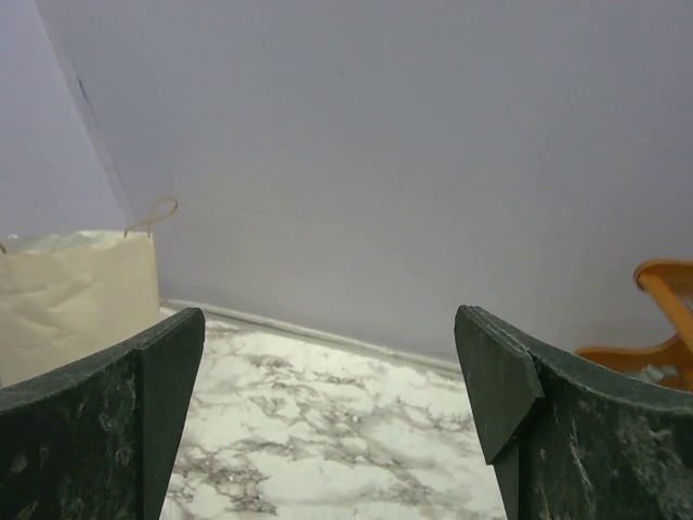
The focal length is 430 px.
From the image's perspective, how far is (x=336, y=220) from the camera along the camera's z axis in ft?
2.439

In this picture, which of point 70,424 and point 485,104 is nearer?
point 70,424

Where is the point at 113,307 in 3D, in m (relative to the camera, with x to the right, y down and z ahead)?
(-0.341, 0.065, 0.612)

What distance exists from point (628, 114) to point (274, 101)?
49.2 centimetres

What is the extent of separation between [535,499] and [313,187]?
2.197 ft

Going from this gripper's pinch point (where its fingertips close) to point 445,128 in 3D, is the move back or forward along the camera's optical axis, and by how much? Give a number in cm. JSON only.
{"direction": "forward", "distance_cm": 44.6}

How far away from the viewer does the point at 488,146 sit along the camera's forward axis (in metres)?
0.586

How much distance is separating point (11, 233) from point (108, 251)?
277 mm

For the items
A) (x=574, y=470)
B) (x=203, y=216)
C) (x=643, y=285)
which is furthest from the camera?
(x=203, y=216)

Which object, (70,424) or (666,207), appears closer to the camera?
(70,424)

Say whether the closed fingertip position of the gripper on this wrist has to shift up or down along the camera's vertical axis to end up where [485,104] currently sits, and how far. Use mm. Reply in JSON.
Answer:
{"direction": "up", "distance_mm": 226}

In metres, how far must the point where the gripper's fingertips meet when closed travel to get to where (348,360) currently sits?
0.682

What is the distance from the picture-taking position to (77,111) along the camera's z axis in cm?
82.1

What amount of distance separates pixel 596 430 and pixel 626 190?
1.927ft

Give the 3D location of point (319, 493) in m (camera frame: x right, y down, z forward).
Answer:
(-0.039, 0.318, 0.581)

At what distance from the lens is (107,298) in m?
0.605

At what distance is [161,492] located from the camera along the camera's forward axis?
11.4 centimetres

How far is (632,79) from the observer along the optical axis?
0.486 m

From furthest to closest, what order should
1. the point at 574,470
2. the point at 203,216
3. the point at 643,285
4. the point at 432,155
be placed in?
1. the point at 203,216
2. the point at 432,155
3. the point at 643,285
4. the point at 574,470

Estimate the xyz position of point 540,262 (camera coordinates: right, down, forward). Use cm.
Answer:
(28.9, 0.1, 63.7)

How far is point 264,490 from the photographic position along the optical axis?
58.9 cm

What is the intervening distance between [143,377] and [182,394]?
28mm

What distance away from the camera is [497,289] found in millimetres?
688

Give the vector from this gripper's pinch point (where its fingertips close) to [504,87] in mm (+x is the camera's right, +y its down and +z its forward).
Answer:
(206, -242, 393)

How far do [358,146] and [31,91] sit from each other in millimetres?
595

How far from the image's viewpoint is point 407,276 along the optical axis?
0.743m

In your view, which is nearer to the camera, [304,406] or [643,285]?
[643,285]
